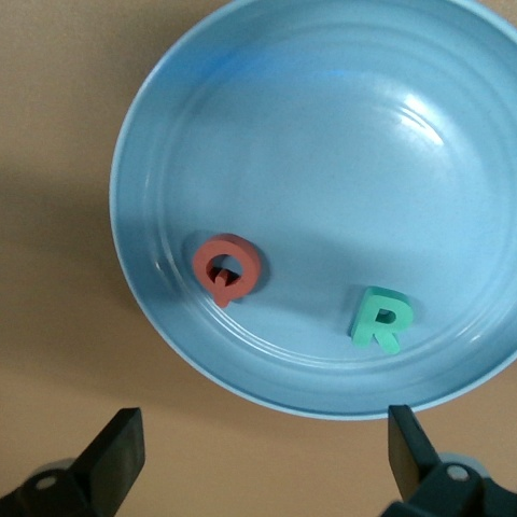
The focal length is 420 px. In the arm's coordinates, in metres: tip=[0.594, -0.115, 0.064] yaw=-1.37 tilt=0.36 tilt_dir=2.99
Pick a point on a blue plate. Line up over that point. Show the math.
Blue plate: pixel (391, 144)
Going straight down, the gripper lands at: (287, 322)
Offset right in the picture: about 0.045 m
Offset up in the picture: about 0.093 m
Picture right, in the arm's axes = (cos(yaw), sin(yaw)) = (cos(-1.37), sin(-1.37)) = (0.199, -0.980)
Picture up, in the arm's axes = (-sin(yaw), cos(yaw)) = (0.980, 0.199)
Move = offset right * picture right + offset up * picture up = 0.045 * (0.199, -0.980) + 0.093 * (0.980, 0.199) = (0.100, -0.026) m
New position = tip + move = (0.594, -0.115) + (0.100, -0.026) = (0.694, -0.141) m
Length of the move = sqrt(0.100^2 + (-0.026)^2) = 0.103 m
Lined up already (within 0.02 m)? 0.103 >= 0.02, so no
